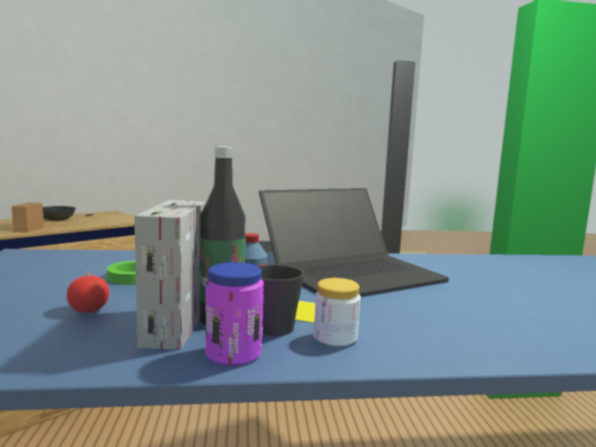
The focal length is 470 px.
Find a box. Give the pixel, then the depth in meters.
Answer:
(168, 273), 0.696 meters

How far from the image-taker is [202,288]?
80.6cm

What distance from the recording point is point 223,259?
0.783 metres

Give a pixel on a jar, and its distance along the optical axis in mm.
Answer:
[336,312], 728 mm

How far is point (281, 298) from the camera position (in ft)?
2.479

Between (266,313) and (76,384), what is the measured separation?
0.931ft

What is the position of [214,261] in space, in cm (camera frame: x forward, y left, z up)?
(78.4, 13.8, -6.3)

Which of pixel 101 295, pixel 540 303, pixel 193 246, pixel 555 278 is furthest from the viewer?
pixel 555 278

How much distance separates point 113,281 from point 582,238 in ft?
5.790

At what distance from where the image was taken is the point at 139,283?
0.700m

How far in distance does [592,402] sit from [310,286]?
5.513 feet

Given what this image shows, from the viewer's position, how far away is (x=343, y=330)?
0.734 meters

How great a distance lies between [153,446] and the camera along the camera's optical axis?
1.615 metres

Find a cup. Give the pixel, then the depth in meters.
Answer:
(280,298), 0.755 meters

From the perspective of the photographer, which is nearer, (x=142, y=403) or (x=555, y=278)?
(x=142, y=403)

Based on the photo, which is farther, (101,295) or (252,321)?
(101,295)

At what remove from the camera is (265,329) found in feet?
2.544

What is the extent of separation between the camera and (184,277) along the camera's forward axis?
2.366 feet

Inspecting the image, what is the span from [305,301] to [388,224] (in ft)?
4.536

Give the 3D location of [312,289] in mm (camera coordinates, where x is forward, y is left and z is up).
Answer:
(999, -31, -140)
